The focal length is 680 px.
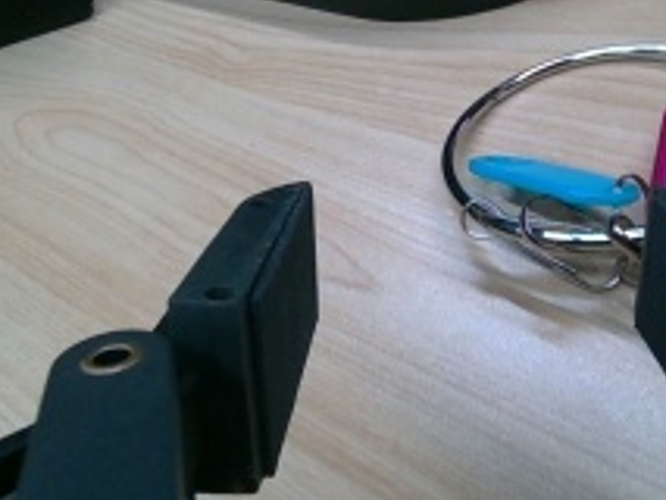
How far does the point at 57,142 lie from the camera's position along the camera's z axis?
253mm

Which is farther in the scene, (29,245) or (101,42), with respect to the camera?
(101,42)

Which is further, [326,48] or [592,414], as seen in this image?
[326,48]

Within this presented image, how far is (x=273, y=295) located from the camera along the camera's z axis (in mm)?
80

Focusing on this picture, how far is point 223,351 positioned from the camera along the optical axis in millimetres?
75

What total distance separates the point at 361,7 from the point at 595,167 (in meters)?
0.113

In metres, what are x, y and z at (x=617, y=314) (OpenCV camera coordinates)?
(0.064, 0.014, 0.146)

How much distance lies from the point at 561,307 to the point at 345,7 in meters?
0.148

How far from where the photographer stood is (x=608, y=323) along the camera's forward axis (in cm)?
14.5

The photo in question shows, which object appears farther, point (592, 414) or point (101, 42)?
point (101, 42)

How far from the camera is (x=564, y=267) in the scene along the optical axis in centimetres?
15.5

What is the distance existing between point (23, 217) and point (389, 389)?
0.142 m

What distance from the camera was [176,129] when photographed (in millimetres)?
237

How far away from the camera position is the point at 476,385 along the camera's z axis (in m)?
0.147

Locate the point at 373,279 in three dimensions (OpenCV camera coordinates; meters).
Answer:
(0.011, 0.007, 0.173)

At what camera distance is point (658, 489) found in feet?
0.402

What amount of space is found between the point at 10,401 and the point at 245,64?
0.133m

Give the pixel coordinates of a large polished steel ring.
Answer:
(608, 64)
